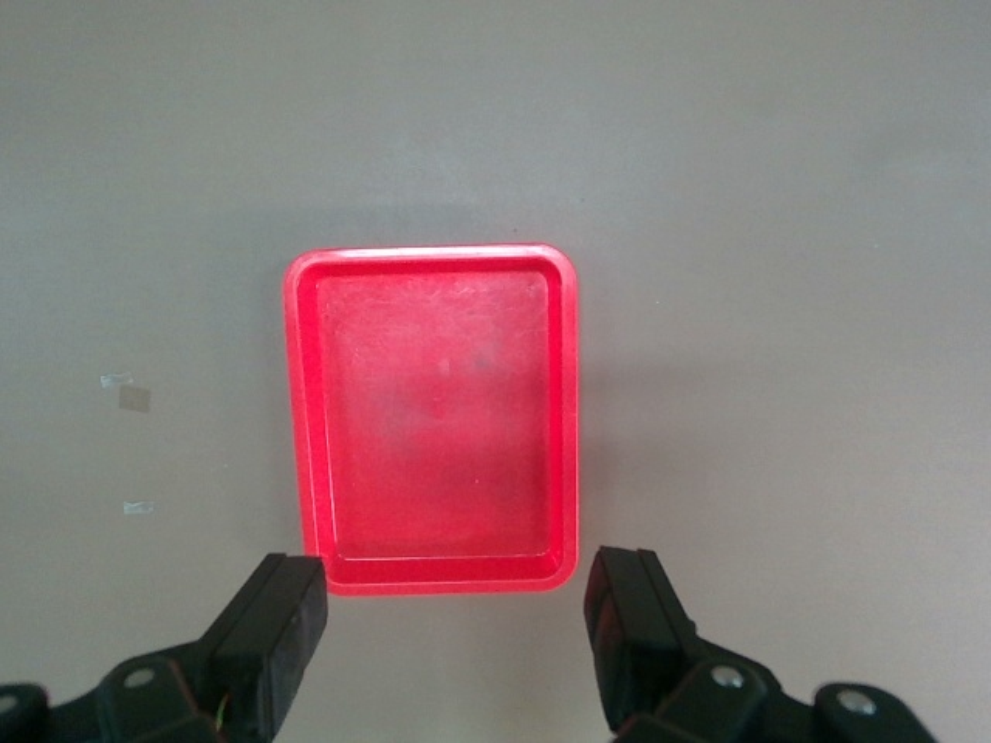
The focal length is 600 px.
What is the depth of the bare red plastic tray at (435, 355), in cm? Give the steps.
Physical span ≈ 32.9 cm
Edges: (429, 248), (438, 592)
Span in pixels = √((438 − 429)² + (592 − 248)²) = 344 px
Distance from the camera = focal length × physical span / span in pixels = 600 × 32.9 / 344 = 57.4 cm
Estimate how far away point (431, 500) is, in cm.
59.9
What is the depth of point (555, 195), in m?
0.552
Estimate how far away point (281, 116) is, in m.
0.540
